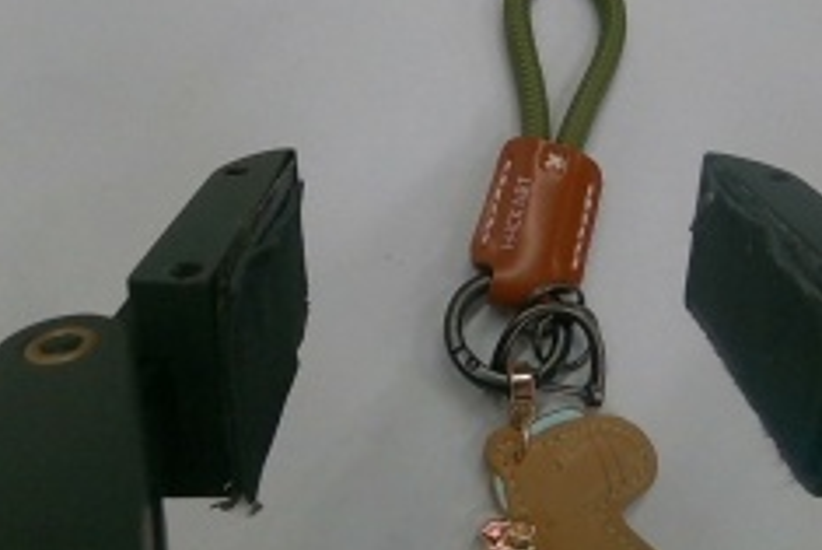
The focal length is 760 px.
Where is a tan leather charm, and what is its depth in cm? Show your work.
Location: (536, 225)
Edge pixels: (516, 305), (553, 145)
Size in the image = √((553 − 516)² + (305 − 145)²) = 164 px
True size ≈ 3.8 cm
Depth = focal length × true size ÷ size in the image = 760 × 3.8 ÷ 164 = 17.6 cm
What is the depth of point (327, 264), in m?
0.174
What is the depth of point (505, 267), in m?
0.165
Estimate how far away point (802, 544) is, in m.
0.164
